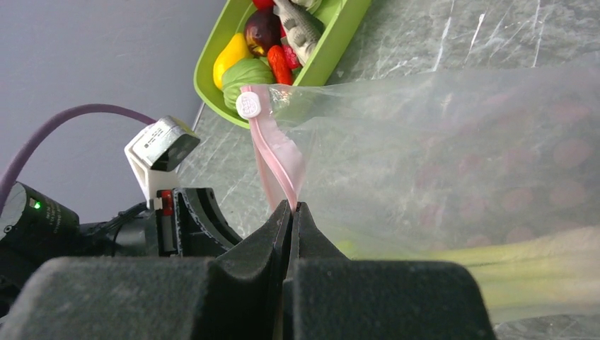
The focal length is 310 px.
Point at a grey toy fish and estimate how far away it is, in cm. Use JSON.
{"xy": [303, 26], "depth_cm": 49.5}
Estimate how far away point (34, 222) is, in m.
0.20
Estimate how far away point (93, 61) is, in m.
0.57
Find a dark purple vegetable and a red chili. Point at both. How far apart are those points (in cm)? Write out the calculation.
Dark purple vegetable: at (263, 24), depth ≈ 54.0 cm
Red chili: at (276, 56), depth ≈ 53.9 cm
Difference across the image ≈ 6.1 cm
Depth difference = 54.0 - 53.9 = 0.1 cm
Distance = sqrt(difference across the image^2 + depth difference^2) = sqrt(6.1^2 + 0.1^2) = 6.1 cm
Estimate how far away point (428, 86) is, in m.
0.41
